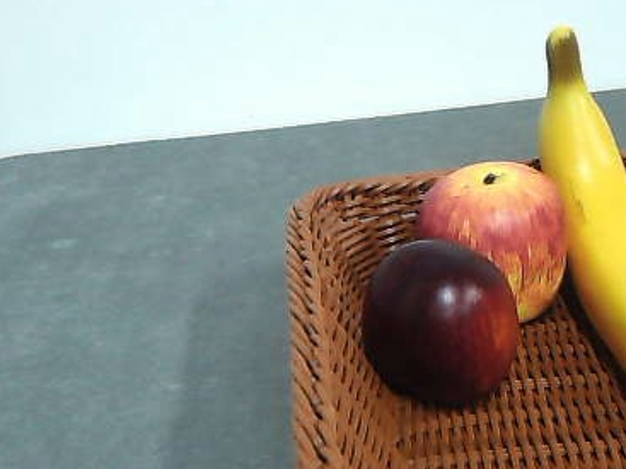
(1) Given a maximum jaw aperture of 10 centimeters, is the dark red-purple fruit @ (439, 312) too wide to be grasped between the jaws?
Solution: No.
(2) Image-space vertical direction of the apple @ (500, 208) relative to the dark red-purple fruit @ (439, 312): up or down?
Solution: up
